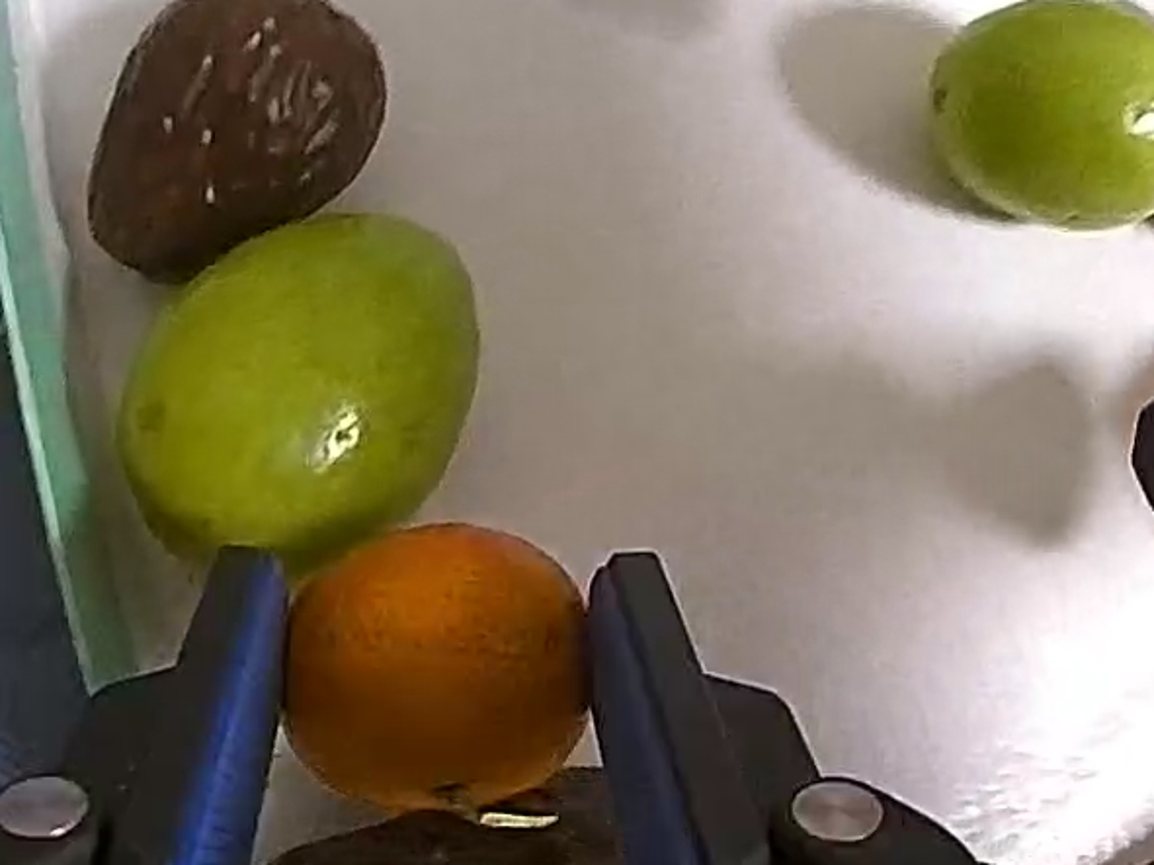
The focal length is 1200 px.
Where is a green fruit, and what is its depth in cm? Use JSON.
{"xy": [299, 393], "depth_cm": 13.3}
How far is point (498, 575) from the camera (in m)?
0.11
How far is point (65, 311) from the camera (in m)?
0.15
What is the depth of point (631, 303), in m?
0.18
